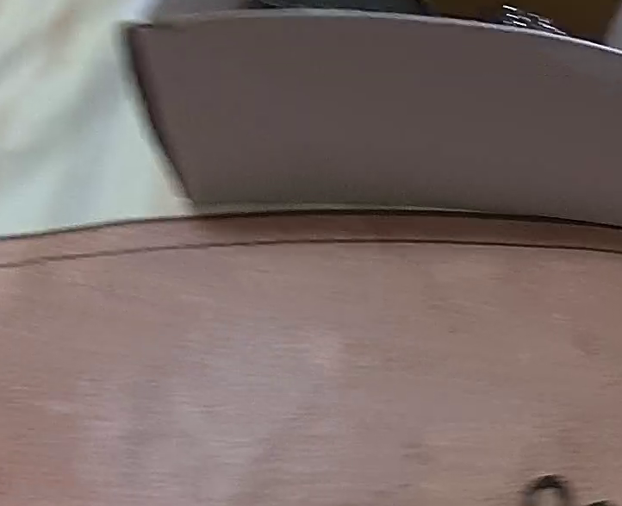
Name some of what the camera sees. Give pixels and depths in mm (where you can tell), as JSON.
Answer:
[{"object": "open white cardboard box", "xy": [449, 144], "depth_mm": 139}, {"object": "rings", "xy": [549, 502]}]

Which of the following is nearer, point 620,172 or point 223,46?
point 223,46

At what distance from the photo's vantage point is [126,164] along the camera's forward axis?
0.178m

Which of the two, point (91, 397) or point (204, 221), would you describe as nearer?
point (91, 397)

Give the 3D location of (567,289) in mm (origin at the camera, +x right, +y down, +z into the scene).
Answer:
(79, 9, 150)

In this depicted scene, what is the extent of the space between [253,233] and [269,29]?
0.068m

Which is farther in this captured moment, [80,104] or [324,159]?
[80,104]

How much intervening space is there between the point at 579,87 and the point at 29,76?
0.711 feet

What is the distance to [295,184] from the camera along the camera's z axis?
157 mm

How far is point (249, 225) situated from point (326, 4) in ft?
0.229

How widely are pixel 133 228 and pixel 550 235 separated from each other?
0.438 ft

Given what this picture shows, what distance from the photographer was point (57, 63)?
0.211 meters

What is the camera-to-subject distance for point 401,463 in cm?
12.4

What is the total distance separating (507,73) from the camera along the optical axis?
0.379ft

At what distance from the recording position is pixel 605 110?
12.0cm

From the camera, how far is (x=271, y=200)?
16.4 centimetres

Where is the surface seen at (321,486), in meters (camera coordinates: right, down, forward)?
(0.002, 0.057, 0.121)

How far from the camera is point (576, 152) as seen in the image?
13.6cm
